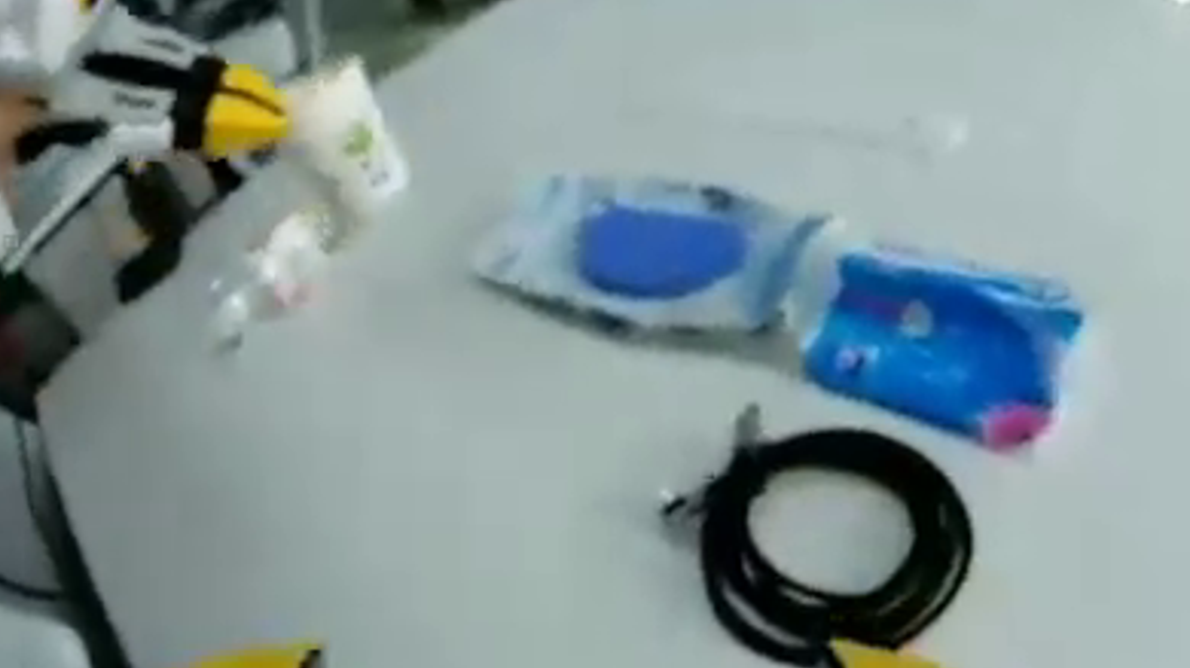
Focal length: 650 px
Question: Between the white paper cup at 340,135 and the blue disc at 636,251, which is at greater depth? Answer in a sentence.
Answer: Out of the white paper cup at 340,135 and the blue disc at 636,251, the one further from the camera is the blue disc.

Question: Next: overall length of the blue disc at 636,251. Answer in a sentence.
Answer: At full length, the blue disc at 636,251 measures close to 9.9 centimeters.

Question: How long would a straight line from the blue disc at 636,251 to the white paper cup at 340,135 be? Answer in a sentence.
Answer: A straight line from the blue disc at 636,251 to the white paper cup at 340,135 would be 18.3 centimeters long.

